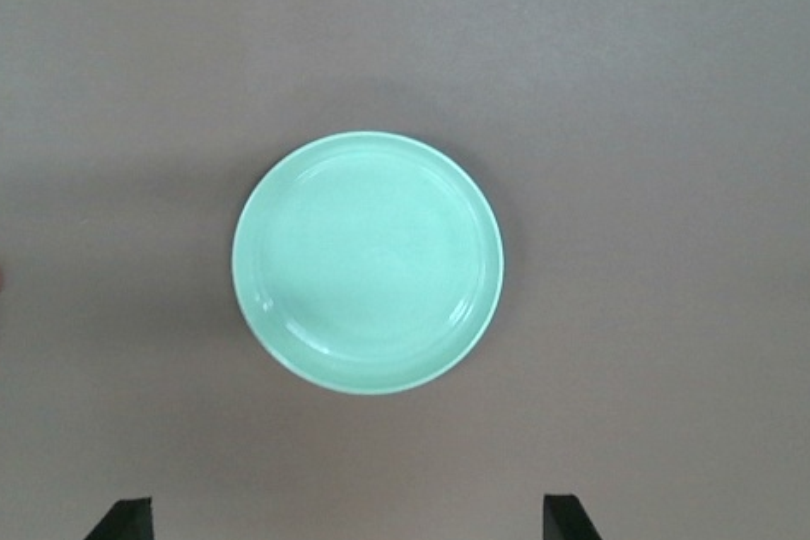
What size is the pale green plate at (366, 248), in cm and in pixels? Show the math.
True span ≈ 19.8 cm
Edge pixels: (233, 263), (503, 263)
Apparent span = 503 - 233 = 270 px
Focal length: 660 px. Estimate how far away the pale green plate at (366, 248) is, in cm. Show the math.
Distance = focal length × true span / apparent span = 660 × 19.8 / 270 = 48.4 cm
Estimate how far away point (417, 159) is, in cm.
47.8
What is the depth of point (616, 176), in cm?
48.8
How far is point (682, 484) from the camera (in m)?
0.55
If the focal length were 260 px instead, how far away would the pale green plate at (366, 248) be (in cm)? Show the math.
Distance = focal length × true span / apparent span = 260 × 19.8 / 270 = 19.1 cm
